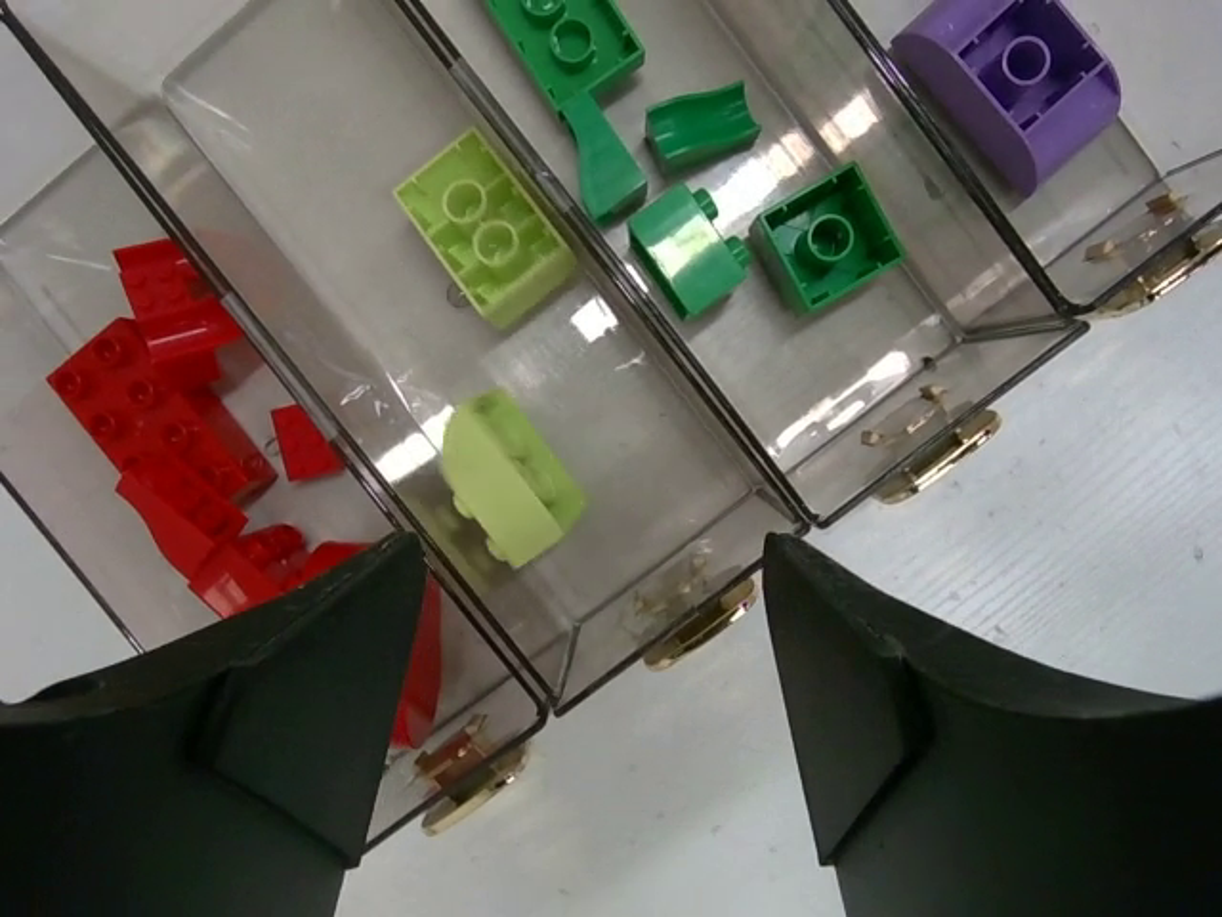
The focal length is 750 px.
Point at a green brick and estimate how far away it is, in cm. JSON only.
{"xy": [478, 218], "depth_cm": 21.3}
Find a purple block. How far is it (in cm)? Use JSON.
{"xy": [1012, 67], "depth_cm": 21.3}
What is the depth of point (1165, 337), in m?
0.23
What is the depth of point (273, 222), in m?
0.24
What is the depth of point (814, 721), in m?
0.11
